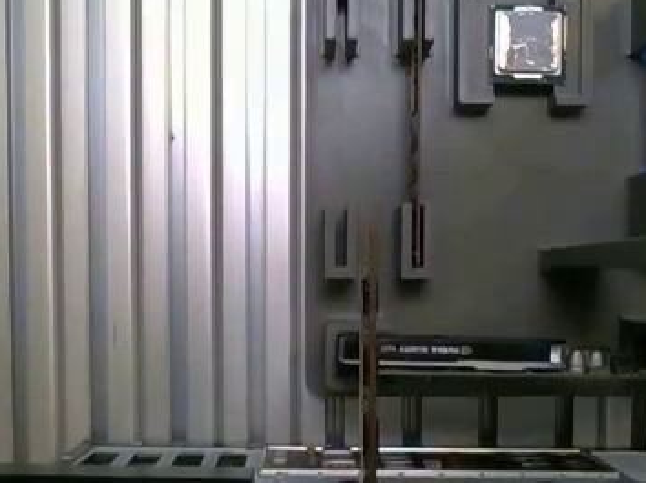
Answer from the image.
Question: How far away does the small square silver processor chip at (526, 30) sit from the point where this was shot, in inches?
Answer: 13.3 inches

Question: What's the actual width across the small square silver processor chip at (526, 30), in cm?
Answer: 3.4 centimeters

